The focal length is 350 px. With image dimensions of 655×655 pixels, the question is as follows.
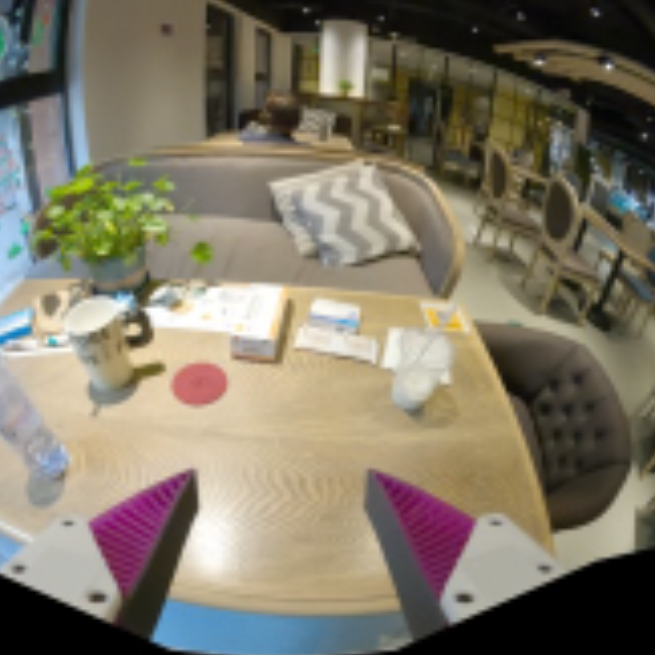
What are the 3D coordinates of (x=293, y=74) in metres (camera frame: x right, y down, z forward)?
(-0.441, -4.402, 4.944)

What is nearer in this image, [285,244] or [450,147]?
[285,244]

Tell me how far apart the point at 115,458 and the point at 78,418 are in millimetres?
105

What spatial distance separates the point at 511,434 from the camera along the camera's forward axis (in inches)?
20.34

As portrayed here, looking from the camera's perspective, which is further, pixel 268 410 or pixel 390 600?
pixel 268 410

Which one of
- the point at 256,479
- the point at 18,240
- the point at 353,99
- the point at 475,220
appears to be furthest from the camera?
the point at 353,99

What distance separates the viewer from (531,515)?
395mm

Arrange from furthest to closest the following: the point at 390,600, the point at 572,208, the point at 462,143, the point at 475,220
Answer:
the point at 462,143 → the point at 475,220 → the point at 572,208 → the point at 390,600

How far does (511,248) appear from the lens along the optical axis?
3.098m

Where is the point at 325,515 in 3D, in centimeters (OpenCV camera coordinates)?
(0.3, 22.8, 38.8)

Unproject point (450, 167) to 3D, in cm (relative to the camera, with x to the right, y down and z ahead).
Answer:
(206.8, -258.8, 508.6)

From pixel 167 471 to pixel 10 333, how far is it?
501mm

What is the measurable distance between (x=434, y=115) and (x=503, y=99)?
1475 mm

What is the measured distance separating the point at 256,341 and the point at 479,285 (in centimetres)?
226.7

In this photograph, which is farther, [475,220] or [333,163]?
[475,220]

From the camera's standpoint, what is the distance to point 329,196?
1.339 m

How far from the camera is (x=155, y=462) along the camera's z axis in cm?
40.4

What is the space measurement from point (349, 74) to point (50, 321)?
514.0 cm

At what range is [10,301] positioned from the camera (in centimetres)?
62.7

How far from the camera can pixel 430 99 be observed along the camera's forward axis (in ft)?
16.153

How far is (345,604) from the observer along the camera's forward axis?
29.8 centimetres

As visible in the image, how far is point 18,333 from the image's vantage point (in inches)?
20.70

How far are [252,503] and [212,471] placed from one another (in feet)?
0.231
